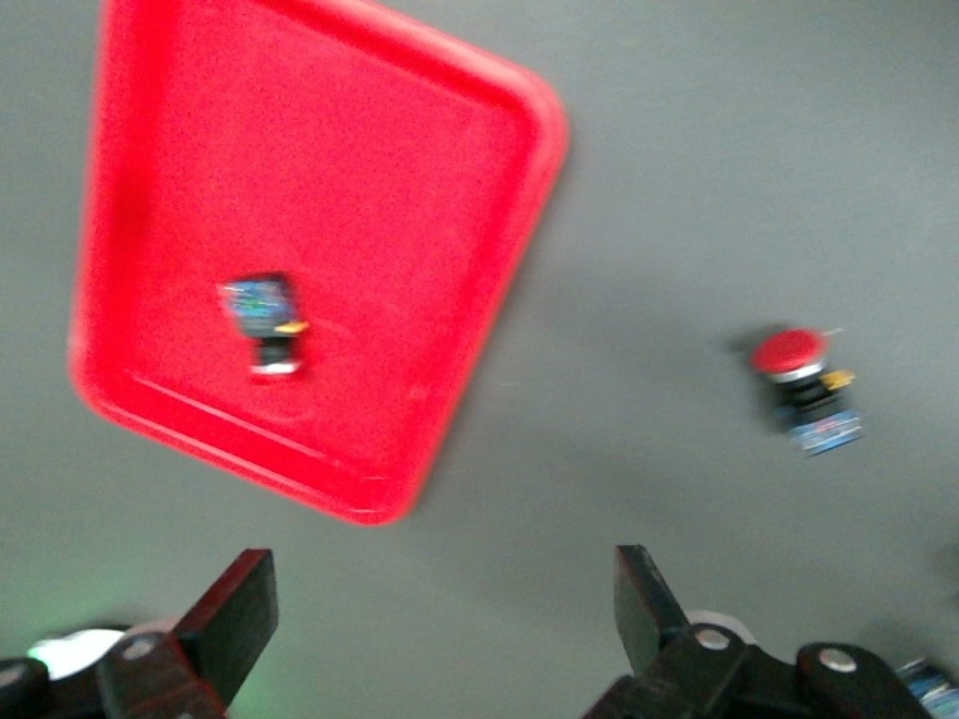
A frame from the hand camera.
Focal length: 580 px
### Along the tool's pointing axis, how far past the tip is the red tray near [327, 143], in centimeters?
about 21.3 cm

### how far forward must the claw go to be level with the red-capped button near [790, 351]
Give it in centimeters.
about 19.7 cm

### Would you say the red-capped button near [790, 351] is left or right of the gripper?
right

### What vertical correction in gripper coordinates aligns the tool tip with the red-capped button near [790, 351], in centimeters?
5.4 cm up

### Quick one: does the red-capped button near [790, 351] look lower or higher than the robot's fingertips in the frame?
higher

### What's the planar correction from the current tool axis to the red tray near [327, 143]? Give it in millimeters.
88 mm left and 183 mm up

